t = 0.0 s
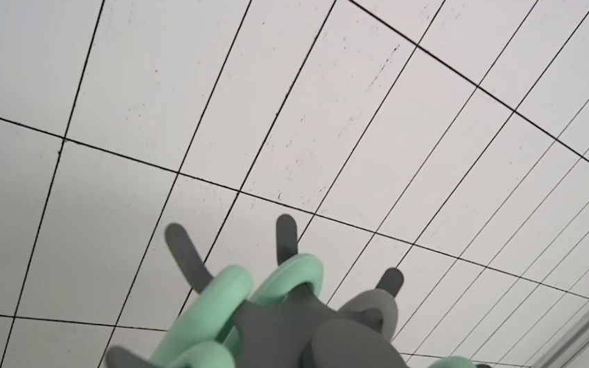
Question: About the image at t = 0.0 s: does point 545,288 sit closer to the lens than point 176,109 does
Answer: no

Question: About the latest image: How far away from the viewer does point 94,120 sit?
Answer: 34.2cm

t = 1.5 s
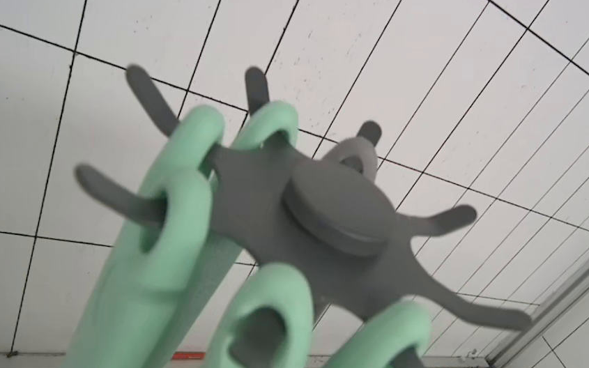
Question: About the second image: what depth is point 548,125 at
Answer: 52.2cm

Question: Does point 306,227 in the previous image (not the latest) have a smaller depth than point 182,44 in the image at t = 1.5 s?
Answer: no

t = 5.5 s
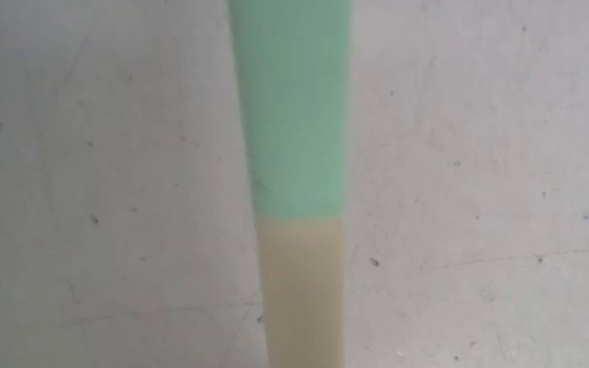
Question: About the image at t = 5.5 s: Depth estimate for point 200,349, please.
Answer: 9.5cm

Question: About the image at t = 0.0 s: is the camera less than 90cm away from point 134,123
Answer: yes

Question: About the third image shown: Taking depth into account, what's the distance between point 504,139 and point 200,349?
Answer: 7.6cm

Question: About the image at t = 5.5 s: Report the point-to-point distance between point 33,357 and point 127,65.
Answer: 5.5cm

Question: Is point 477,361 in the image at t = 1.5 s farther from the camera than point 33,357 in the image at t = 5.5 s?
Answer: yes

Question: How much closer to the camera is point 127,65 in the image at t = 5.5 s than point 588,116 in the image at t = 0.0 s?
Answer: 38.4cm

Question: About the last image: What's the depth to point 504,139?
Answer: 10.0cm

